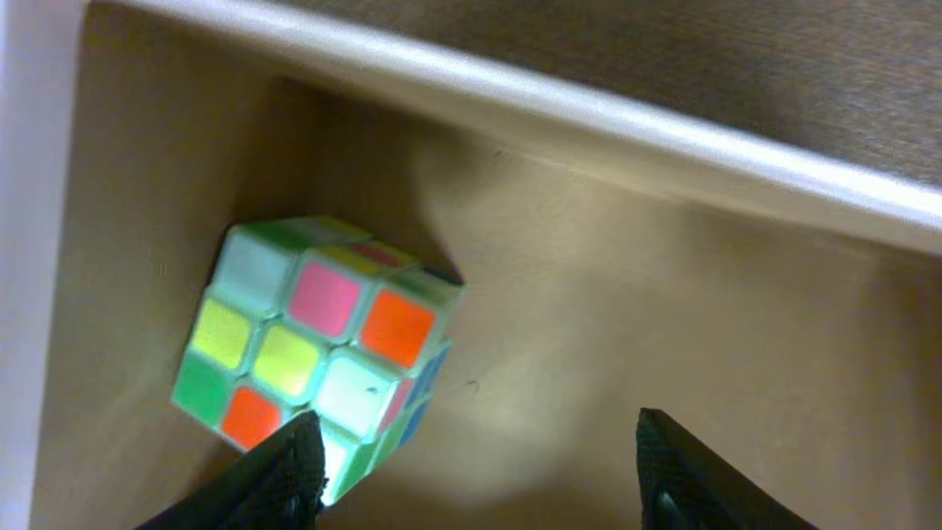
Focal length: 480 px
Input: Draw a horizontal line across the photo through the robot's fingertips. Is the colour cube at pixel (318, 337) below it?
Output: no
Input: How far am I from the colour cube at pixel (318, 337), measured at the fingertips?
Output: ~4.6 cm
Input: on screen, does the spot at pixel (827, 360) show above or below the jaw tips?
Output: above
